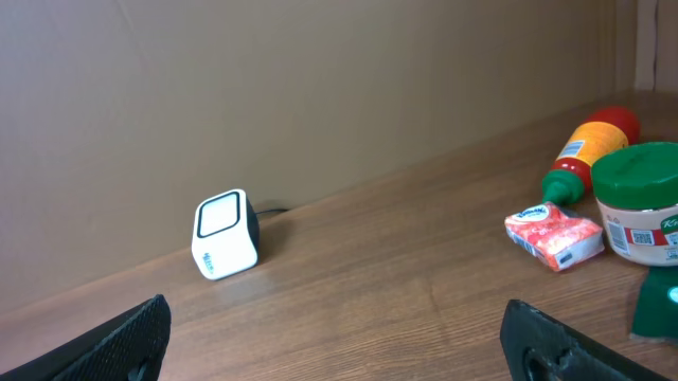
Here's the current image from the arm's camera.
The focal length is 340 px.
end effector to the jar near (634, 175) axial: 18 centimetres
L/R offset to the jar near (634, 175): 23 centimetres right
